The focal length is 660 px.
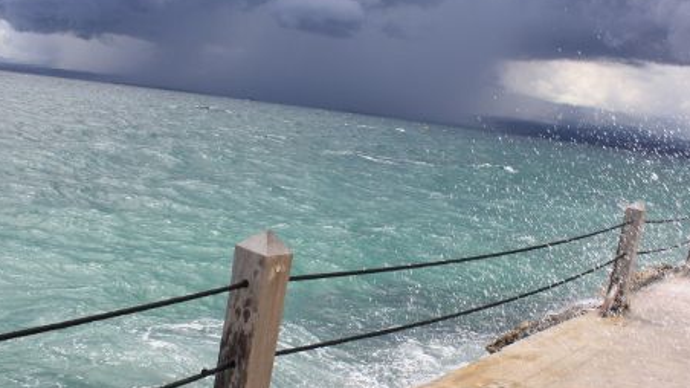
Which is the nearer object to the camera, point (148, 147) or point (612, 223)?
point (612, 223)

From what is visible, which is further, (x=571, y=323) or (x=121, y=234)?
(x=121, y=234)

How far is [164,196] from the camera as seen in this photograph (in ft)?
95.9

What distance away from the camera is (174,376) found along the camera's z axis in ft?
34.0

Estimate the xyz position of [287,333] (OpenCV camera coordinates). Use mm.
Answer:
(-1079, 2653, 12607)

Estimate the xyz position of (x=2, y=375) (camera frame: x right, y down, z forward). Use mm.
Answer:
(-5199, 2753, 10309)

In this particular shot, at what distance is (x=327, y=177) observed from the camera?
45979 mm

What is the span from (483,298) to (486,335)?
12.9 feet

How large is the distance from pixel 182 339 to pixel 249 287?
903 cm

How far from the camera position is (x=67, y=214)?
22.7 metres

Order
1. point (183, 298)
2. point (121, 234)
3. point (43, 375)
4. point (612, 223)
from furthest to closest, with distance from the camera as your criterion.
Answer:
point (612, 223), point (121, 234), point (43, 375), point (183, 298)

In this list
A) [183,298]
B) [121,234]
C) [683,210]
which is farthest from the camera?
[683,210]

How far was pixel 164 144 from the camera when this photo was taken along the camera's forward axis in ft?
187

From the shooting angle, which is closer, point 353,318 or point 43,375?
point 43,375

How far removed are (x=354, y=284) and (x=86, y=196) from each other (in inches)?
577

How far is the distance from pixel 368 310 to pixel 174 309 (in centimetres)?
412

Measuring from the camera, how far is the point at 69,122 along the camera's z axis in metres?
68.8

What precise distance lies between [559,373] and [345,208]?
25.8 m

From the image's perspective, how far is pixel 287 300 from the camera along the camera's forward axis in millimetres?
14622

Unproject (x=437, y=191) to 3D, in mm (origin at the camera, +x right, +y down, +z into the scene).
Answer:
(6446, -153, 45866)

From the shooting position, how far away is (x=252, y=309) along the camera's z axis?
3.52 metres

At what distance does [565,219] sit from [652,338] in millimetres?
33400

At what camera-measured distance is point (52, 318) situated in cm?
1295
